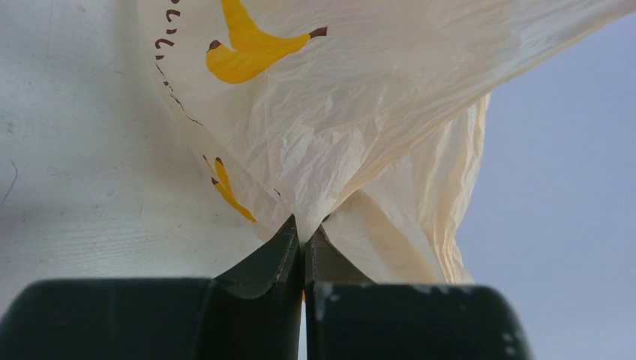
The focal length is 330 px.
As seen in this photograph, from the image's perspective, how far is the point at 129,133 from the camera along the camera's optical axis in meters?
0.194

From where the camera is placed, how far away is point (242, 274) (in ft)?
0.262

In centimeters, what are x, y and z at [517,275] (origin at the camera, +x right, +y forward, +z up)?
(36.3, 58.0, -16.5)

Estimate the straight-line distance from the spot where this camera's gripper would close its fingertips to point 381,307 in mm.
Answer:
118

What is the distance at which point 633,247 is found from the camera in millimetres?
521

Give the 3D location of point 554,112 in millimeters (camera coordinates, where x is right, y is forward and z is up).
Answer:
(429, 577, 128)

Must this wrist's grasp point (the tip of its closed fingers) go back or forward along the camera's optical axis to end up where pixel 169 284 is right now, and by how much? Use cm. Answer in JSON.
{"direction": "back", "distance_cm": 11.6}

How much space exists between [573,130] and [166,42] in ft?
2.160

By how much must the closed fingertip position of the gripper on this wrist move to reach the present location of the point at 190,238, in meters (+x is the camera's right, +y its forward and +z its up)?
(-0.093, 0.102, -0.026)

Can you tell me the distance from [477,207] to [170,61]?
1.936 ft

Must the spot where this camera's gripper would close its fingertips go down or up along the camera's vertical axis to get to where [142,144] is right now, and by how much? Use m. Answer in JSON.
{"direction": "up", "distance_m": 0.042}

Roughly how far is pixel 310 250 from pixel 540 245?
0.623m

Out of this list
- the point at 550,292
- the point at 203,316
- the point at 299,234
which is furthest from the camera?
the point at 550,292

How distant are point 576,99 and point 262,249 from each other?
688mm

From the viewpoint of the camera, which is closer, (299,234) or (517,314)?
(299,234)

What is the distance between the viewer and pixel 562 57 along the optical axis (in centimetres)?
58.0

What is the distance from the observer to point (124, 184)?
19.6 centimetres

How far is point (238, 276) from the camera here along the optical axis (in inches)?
3.07

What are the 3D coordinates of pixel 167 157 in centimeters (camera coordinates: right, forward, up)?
(-10.2, 22.2, 1.9)

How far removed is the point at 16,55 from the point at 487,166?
2.158 ft

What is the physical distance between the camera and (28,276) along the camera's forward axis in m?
0.158

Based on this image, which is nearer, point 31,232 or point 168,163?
point 31,232

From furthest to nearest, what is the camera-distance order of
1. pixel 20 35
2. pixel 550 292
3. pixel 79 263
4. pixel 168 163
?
pixel 550 292, pixel 168 163, pixel 79 263, pixel 20 35

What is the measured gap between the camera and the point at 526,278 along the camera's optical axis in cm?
57.4

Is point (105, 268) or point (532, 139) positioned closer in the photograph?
point (105, 268)

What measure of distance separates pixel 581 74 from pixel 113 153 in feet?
2.360

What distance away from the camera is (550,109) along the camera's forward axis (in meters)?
0.580
